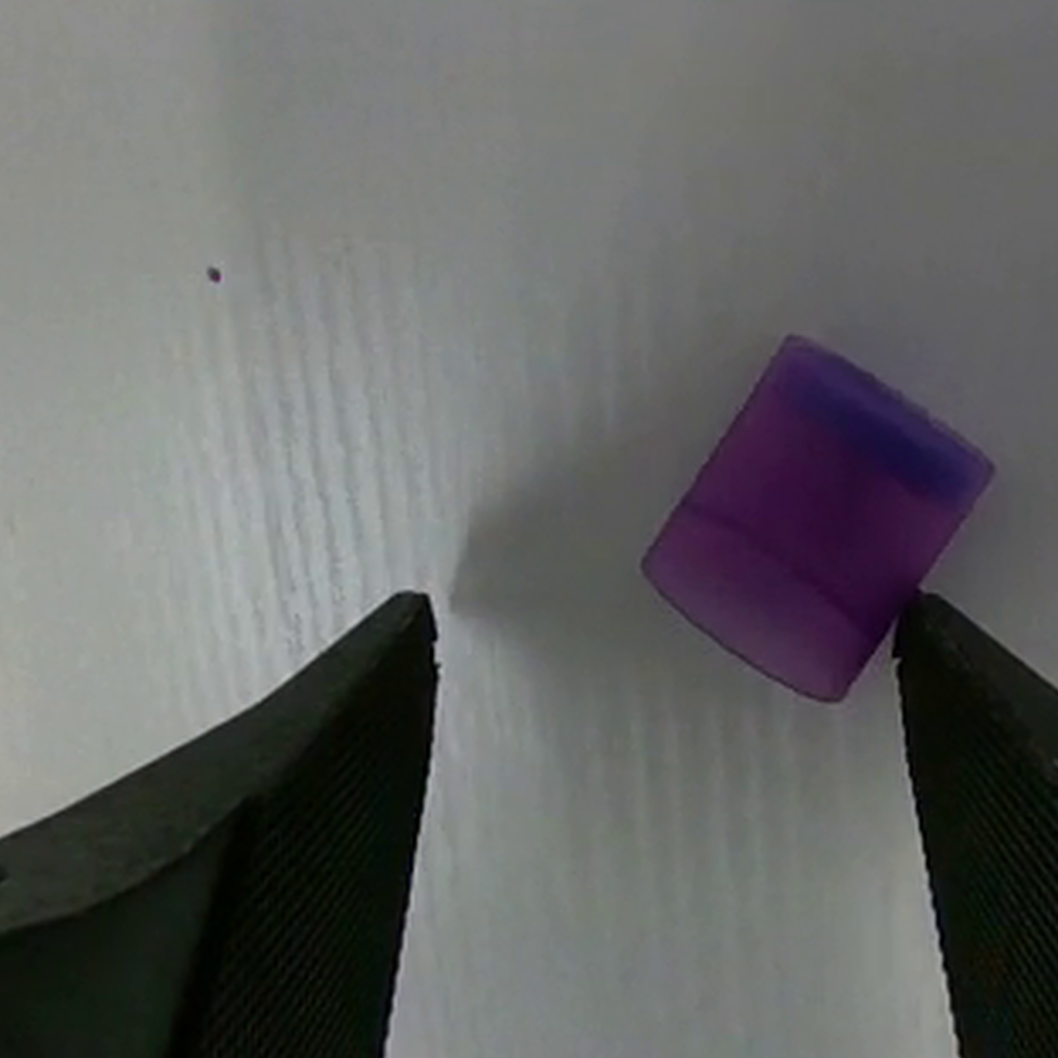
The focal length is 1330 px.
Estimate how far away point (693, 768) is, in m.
0.163
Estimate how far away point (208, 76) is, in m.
0.148
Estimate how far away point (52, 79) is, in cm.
15.0
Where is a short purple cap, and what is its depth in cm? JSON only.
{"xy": [832, 496], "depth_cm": 13.9}
